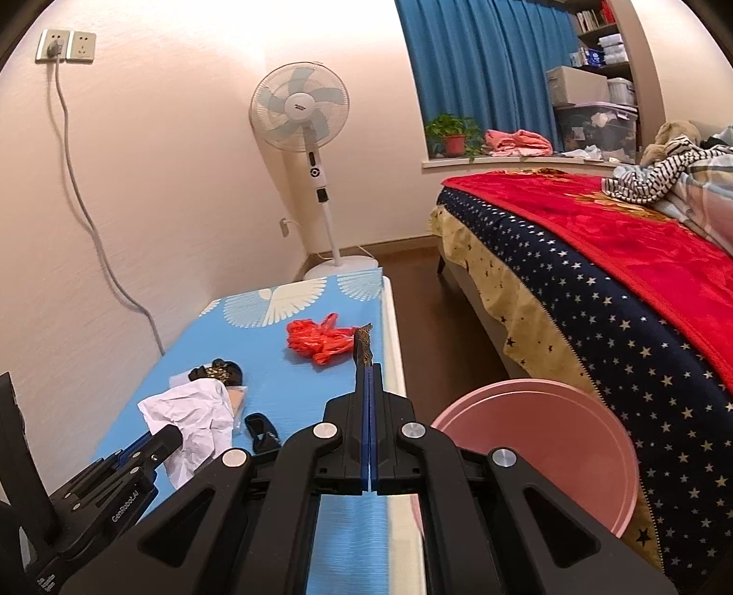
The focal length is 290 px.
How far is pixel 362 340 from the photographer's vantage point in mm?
152

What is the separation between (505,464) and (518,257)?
0.474m

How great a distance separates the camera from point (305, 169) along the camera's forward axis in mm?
1477

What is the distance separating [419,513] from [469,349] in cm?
76.5

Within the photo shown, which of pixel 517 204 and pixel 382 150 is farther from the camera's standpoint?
pixel 382 150

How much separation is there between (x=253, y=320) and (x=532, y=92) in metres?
2.567

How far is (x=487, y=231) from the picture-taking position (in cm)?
59.5

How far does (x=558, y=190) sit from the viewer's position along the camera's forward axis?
0.637m

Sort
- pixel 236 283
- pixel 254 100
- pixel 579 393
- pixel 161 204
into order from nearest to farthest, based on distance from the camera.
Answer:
1. pixel 579 393
2. pixel 161 204
3. pixel 236 283
4. pixel 254 100

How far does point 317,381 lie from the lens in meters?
0.385

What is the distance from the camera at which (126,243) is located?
1.368 ft

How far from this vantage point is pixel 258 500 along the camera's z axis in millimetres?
60

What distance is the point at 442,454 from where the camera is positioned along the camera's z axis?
0.220ft

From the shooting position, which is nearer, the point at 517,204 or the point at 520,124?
the point at 517,204

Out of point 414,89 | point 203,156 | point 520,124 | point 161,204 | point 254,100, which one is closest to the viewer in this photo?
point 161,204

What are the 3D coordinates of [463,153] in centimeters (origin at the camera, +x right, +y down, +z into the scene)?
(60.9, -91.2, 159.9)

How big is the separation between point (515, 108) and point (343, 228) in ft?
5.638

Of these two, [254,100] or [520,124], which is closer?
[254,100]

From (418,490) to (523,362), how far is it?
479 mm

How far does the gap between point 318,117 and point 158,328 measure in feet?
3.532

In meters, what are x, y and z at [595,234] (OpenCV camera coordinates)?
(0.342, -0.096, 0.329)

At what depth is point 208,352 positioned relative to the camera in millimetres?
493

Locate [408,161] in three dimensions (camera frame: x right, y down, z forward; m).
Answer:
(0.230, -0.744, 1.459)
